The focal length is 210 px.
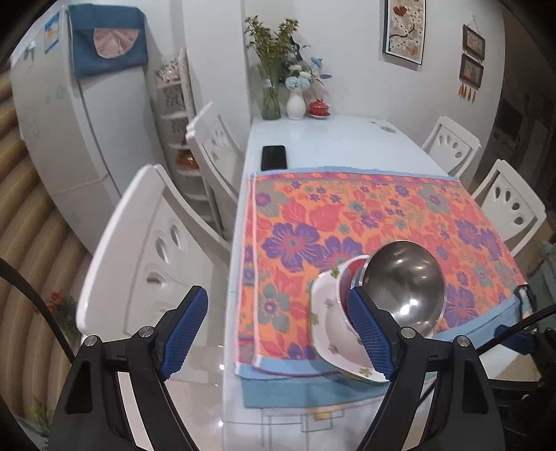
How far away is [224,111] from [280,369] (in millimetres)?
954

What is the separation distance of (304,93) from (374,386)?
118.1 cm

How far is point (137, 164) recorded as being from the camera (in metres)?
0.850

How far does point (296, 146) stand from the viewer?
2.339 feet

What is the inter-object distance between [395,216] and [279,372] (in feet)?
1.355

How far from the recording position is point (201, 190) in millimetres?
1143

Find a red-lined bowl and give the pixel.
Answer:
(354, 273)

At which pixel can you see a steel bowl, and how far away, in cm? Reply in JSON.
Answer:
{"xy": [405, 284], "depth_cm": 21.4}

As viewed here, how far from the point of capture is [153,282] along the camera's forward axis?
11.33 inches

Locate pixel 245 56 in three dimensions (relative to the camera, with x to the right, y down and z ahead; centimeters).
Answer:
(-12.6, -72.7, 65.5)

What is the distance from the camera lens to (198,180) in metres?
1.123

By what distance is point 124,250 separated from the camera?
9.38 inches

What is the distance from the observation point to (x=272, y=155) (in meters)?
0.649

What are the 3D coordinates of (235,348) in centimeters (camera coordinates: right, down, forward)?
(-5.8, 16.9, 27.3)

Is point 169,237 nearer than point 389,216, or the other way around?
point 169,237

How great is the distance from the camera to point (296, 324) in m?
0.292

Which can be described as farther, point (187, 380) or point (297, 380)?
point (187, 380)

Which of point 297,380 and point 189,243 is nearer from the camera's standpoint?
point 297,380

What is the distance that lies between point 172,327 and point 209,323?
14.03 inches

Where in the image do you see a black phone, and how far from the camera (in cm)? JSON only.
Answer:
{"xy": [274, 157], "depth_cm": 64.2}

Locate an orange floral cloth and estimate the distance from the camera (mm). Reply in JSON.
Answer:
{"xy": [330, 207], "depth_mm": 469}
